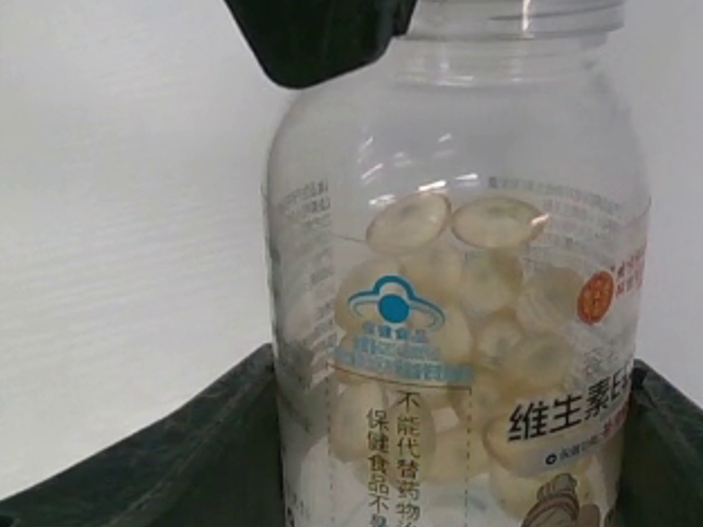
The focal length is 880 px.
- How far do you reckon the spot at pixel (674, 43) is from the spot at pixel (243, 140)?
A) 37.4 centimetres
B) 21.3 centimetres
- B
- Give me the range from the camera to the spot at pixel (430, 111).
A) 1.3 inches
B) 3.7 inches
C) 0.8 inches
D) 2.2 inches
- B
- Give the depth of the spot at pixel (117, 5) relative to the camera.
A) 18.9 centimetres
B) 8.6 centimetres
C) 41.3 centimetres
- C
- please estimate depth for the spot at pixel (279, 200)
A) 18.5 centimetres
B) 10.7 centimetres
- B
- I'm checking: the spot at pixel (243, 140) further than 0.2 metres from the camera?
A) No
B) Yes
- B
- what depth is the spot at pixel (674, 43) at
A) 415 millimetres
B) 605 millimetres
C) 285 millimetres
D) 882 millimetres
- A
